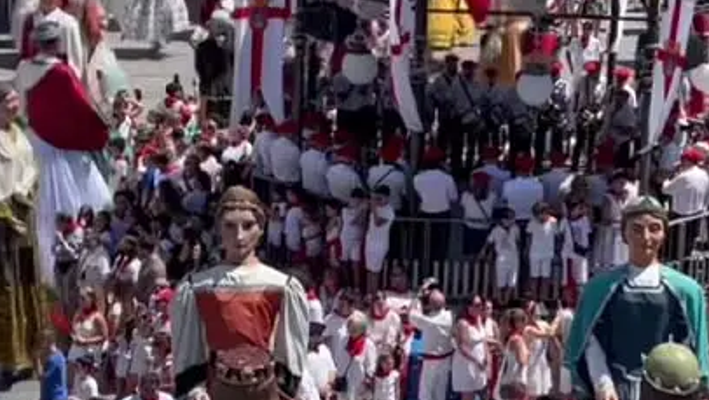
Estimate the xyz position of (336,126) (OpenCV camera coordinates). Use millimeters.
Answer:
(-150, -601, 20576)

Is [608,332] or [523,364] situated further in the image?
[523,364]

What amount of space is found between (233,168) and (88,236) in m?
2.27

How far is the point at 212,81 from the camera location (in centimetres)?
2480

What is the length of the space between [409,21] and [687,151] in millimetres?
2433

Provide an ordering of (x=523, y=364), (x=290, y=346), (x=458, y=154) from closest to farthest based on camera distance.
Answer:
1. (x=290, y=346)
2. (x=523, y=364)
3. (x=458, y=154)

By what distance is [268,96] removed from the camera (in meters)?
20.9

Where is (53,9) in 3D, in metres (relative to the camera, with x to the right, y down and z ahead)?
(-2.45, -1.55, 20.60)

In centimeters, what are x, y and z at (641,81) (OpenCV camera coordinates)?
(242, -100, 2105)

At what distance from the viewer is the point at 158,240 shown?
19.1 meters

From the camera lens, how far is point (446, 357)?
17.5 meters

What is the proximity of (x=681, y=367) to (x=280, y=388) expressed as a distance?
268cm

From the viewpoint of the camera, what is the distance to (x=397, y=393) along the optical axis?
17511mm

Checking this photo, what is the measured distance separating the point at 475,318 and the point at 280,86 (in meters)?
4.14

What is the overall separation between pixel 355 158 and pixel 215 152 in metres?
1.51

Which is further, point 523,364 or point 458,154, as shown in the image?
point 458,154

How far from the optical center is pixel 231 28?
24.6 m

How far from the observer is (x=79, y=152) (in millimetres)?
19563

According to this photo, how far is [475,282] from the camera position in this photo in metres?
19.3

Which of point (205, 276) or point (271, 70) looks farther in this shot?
point (271, 70)

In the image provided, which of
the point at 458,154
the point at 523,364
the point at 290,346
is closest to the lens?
the point at 290,346

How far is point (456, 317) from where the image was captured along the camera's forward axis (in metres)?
18.6

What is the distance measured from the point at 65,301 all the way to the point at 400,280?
2.48m
